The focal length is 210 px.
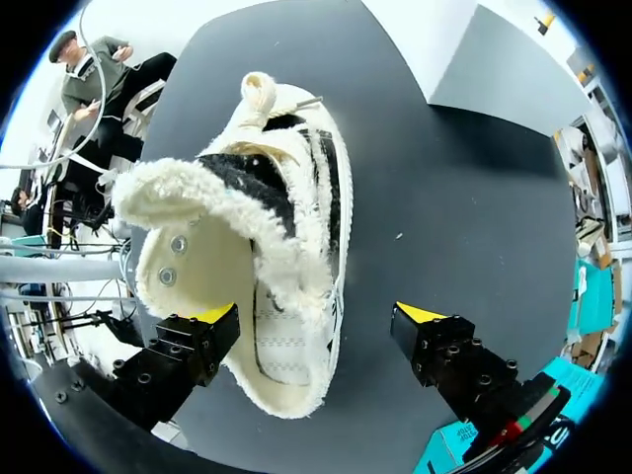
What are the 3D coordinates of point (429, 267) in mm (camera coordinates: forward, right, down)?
(158, 95, 27)

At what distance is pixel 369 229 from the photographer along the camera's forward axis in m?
0.166

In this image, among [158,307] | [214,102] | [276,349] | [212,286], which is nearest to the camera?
[158,307]

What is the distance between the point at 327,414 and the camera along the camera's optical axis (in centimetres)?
15.1

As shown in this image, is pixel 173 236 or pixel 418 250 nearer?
pixel 173 236

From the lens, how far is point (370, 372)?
0.154 metres

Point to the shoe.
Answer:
(268, 248)

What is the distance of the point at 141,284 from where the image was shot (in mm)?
74

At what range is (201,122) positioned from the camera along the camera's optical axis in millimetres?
191

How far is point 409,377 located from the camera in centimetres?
14.9

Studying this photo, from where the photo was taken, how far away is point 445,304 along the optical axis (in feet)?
0.504

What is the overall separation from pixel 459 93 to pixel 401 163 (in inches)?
4.50

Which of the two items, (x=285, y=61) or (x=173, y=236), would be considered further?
(x=285, y=61)

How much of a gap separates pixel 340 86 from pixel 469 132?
0.151 metres

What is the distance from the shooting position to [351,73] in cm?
18.0

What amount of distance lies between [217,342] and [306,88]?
9.15 inches

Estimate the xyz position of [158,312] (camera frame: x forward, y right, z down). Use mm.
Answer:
(81, -84, 41)

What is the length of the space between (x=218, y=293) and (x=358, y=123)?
7.22 inches
